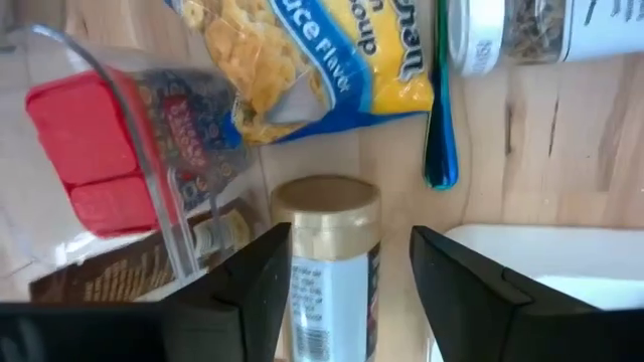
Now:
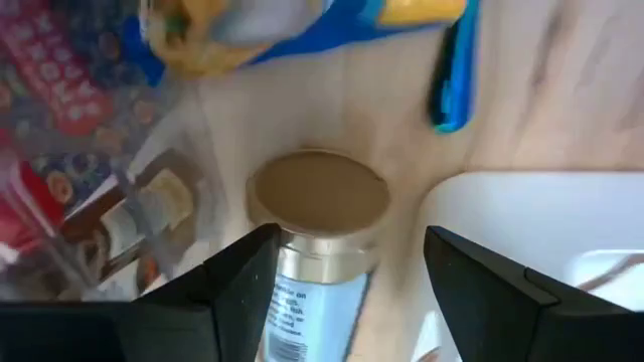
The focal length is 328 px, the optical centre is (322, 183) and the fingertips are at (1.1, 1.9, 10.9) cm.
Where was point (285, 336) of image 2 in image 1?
[307, 323]
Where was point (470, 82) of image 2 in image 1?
[453, 152]
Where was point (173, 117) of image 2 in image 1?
[244, 176]
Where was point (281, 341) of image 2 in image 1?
[303, 329]
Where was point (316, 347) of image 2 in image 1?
[333, 330]
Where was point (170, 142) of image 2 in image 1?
[239, 193]
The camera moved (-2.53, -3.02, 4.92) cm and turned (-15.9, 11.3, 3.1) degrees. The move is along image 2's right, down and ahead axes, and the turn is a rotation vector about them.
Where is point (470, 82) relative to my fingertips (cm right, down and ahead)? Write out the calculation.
Same point in image 1: (453, 152)
Lens distortion: small
With the camera's turn undone = (453, 152) rotated by (15.9, -11.3, -3.1) degrees = (384, 54)
Shift in x = 384 − 470 = -86 px
Pixels from centre = 384 − 322 = 62 px
Depth = (focal length × move right − pixels from centre × move ahead) / shift = (328 × (-2.53) − 62 × 4.92) / (-86) = (-829.84 − 305.04) / (-86) = -1134.88 / (-86) = 13.2 cm
Right of the camera = (x − centre x) × depth / focal length = (470 − 322) × 13.2 / 328 = 6.0 cm
Down from the camera = (y − centre y) × depth / focal length = (82 − 183) × 13.2 / 328 = -4.1 cm
Offset = (right, down, depth) − fingertips = (6.0, -4.1, 13.2) − (1.1, 1.9, 10.9) = (4.9, -6.0, 2.3) cm
Would the fingertips close on that exact spot? no
